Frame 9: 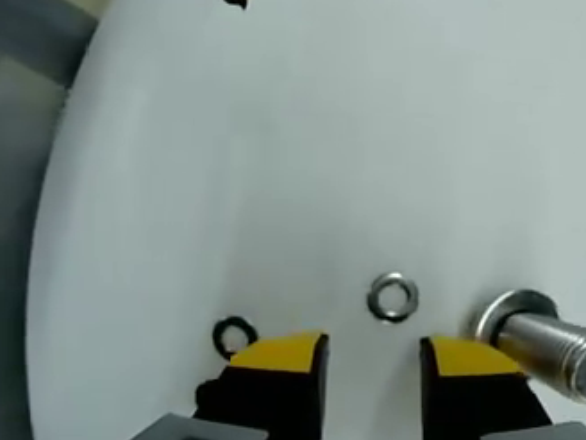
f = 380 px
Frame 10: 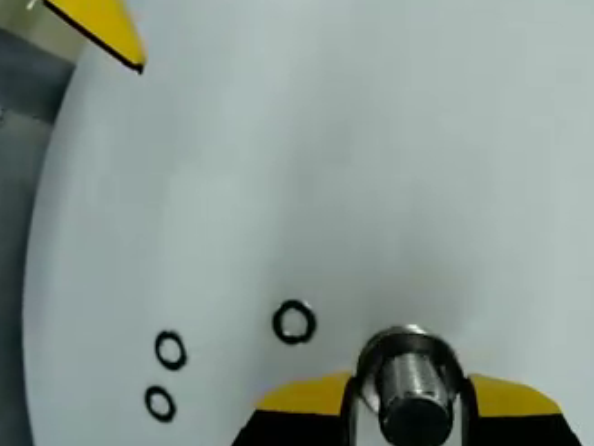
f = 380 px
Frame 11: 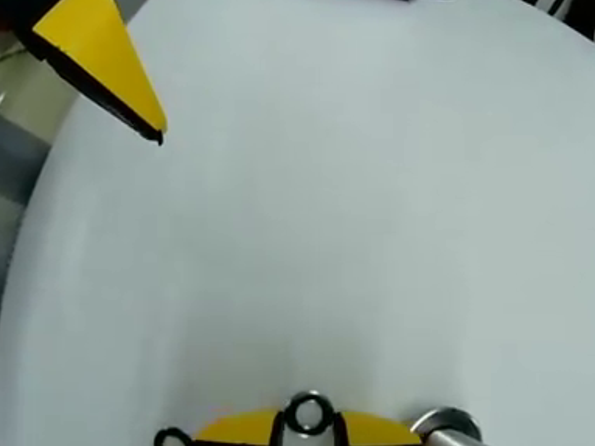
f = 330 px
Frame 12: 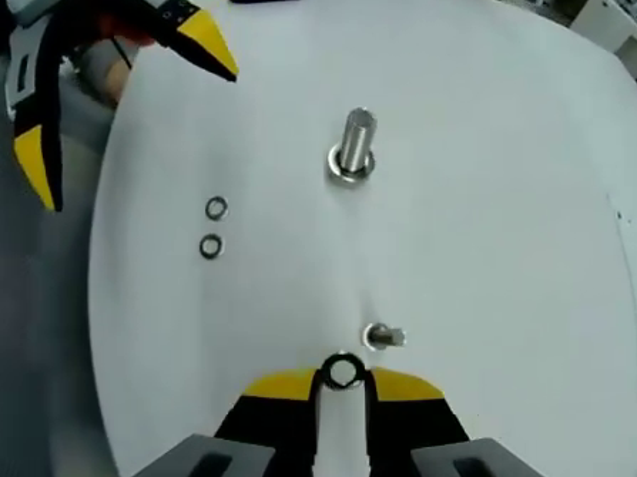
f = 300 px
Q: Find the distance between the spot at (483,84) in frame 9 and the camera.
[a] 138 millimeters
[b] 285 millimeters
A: [a]
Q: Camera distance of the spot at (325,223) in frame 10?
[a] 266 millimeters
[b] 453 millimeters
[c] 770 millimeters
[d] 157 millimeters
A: [d]
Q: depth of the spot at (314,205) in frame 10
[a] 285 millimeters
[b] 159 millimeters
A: [b]
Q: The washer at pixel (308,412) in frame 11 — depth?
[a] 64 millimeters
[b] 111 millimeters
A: [b]
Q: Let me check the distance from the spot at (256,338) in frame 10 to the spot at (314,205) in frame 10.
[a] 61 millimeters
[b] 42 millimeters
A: [a]
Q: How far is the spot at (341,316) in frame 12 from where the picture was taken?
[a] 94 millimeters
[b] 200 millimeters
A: [b]
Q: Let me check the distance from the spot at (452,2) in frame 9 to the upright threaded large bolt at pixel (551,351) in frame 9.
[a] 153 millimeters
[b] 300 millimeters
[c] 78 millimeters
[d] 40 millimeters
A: [a]
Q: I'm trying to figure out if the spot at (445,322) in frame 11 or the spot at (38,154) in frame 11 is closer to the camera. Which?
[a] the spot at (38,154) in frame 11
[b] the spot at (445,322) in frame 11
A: [b]
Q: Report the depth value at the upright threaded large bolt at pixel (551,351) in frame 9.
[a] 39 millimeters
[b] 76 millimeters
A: [b]
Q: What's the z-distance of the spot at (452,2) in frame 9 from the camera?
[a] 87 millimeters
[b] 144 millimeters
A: [b]
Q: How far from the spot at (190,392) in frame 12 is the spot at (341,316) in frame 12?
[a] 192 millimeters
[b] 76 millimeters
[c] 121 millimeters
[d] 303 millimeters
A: [c]
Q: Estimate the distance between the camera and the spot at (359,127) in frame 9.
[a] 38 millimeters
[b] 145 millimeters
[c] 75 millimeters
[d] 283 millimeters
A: [b]
